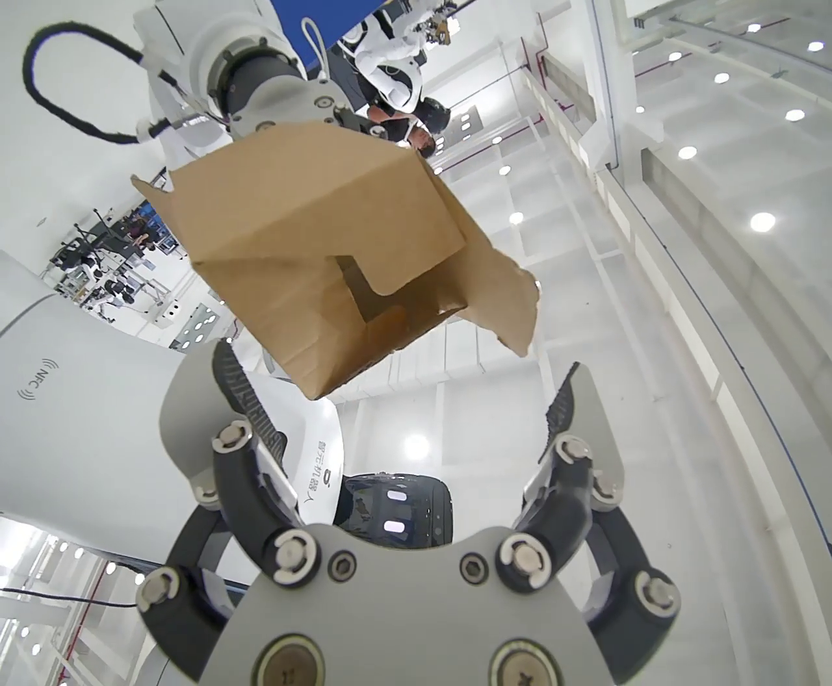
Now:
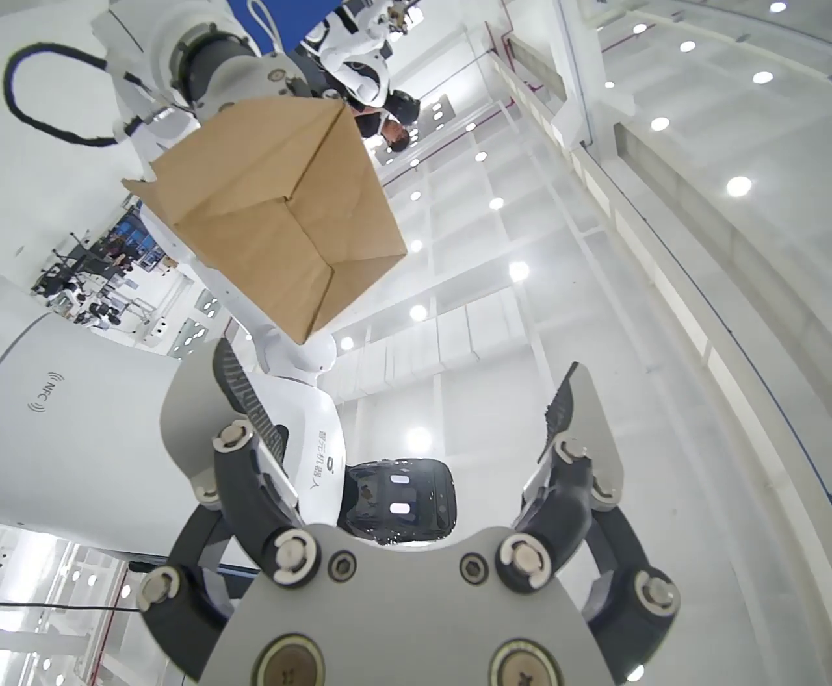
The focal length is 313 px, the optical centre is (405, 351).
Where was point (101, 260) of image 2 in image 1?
[121, 239]
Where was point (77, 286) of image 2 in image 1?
[95, 261]
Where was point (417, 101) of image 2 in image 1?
[448, 110]
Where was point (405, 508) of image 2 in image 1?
[400, 526]
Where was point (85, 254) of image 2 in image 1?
[106, 232]
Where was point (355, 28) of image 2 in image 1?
[392, 34]
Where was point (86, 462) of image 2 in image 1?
[73, 456]
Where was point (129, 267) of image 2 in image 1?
[150, 246]
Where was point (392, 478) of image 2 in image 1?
[389, 494]
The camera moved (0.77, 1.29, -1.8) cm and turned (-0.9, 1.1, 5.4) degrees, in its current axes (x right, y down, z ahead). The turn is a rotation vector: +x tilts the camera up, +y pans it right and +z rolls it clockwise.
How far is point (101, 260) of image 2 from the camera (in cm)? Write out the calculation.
Same point in image 1: (121, 239)
Lens distortion: too large to triangulate
Estimated depth ≈ 495.1 cm
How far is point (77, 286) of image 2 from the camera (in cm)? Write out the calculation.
Same point in image 1: (95, 261)
Lens distortion: too large to triangulate
Estimated depth ≈ 465.3 cm
